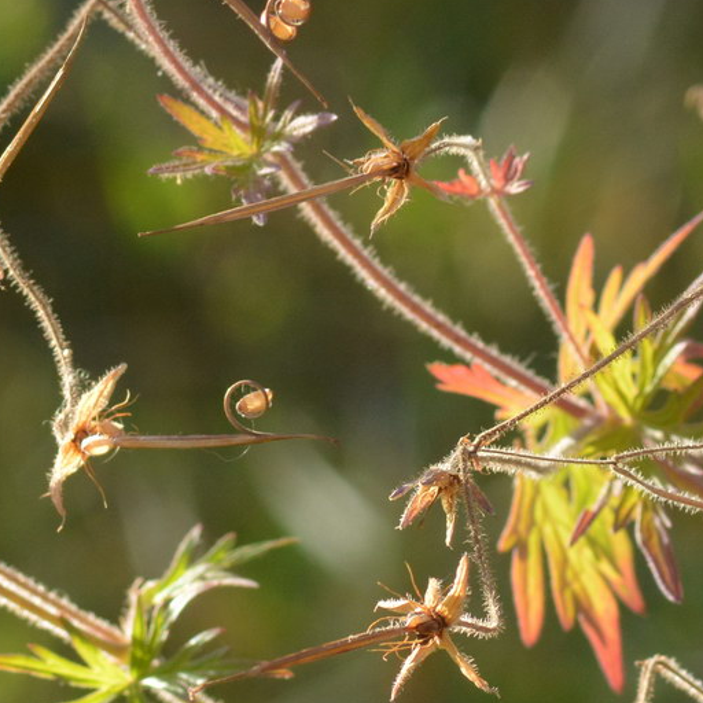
- real length of the star-shaped dried flower at column 364, row 175: 27 mm
- the star-shaped dried flower at column 364, row 175 width across: 10 mm
